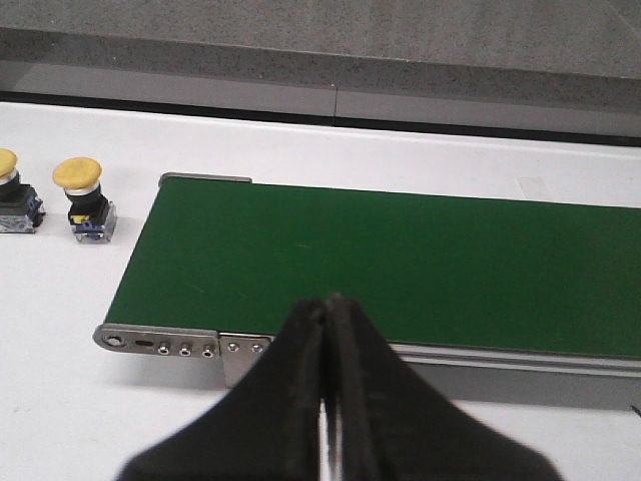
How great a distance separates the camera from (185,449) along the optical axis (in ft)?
0.20

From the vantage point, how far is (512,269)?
1.225 feet

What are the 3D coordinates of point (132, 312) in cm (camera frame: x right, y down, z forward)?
(-12.5, 6.2, 32.7)

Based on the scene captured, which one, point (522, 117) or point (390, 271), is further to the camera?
point (522, 117)

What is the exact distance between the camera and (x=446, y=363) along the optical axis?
1.100ft

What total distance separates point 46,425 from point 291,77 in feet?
1.36

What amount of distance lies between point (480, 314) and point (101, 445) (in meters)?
0.27

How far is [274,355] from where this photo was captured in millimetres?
89

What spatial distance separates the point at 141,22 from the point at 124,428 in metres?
0.44

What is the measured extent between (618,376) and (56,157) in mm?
561

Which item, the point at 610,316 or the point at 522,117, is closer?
the point at 610,316

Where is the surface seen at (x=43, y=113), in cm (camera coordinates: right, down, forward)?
(-33.6, -12.6, 60.0)

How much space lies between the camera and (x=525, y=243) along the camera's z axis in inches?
15.50

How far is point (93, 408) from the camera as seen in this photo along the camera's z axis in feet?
1.15

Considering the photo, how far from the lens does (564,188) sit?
0.55m

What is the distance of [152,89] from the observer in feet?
1.96

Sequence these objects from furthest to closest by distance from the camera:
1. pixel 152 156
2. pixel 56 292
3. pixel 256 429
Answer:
1. pixel 152 156
2. pixel 56 292
3. pixel 256 429

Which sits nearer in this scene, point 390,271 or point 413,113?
point 390,271

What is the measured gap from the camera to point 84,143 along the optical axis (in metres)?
0.56

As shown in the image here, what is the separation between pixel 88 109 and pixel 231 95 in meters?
0.18

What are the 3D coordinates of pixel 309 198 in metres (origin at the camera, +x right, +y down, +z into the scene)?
(-0.010, -0.016, 0.418)

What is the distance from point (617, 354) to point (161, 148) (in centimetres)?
47.6

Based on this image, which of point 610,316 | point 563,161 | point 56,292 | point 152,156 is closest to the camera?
point 610,316
